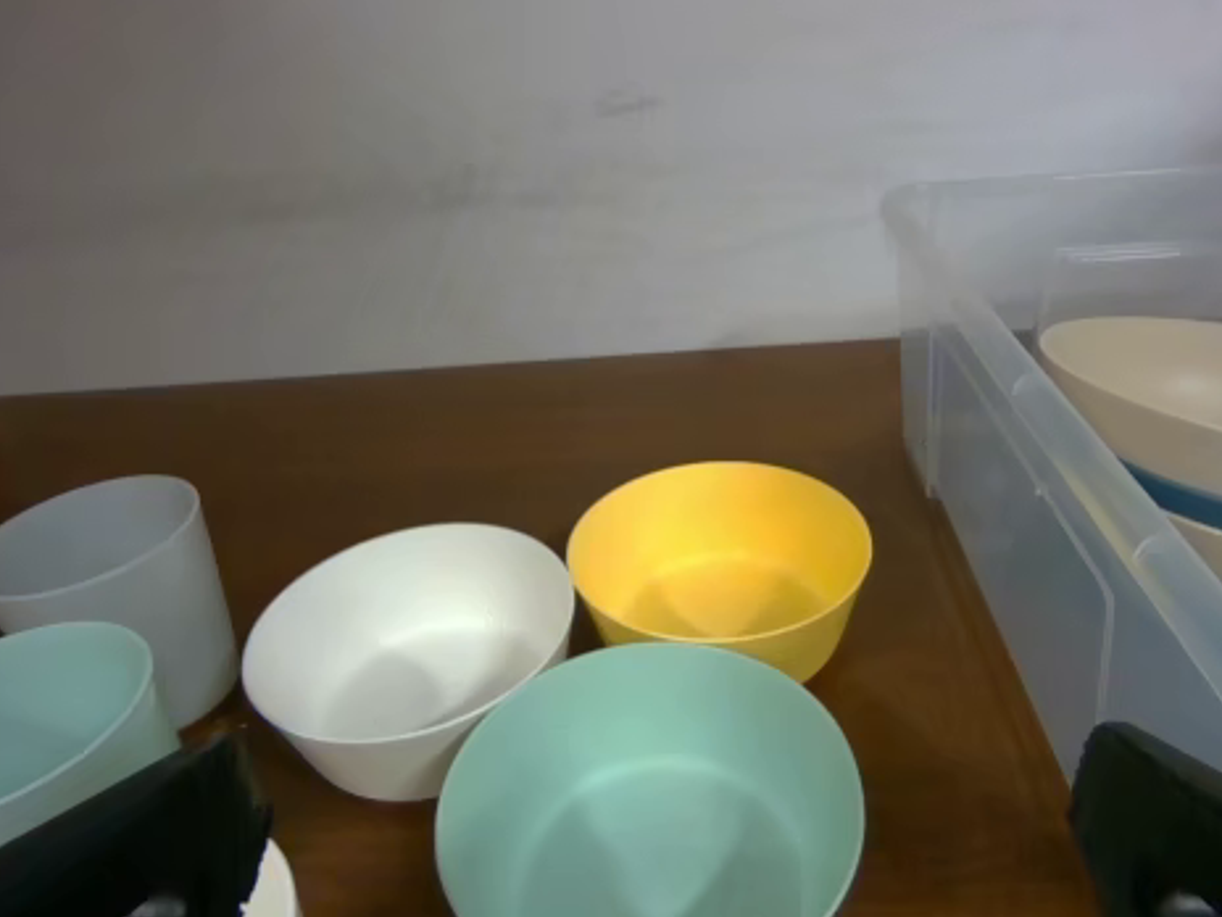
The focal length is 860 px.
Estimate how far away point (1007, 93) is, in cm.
53.5
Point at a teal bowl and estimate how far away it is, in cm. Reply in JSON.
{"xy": [649, 823], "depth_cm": 28.0}
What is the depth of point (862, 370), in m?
0.572
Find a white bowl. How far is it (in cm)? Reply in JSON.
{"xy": [420, 625], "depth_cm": 36.4}
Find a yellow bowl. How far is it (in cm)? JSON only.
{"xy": [722, 549], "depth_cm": 39.8}
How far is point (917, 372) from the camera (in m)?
0.413
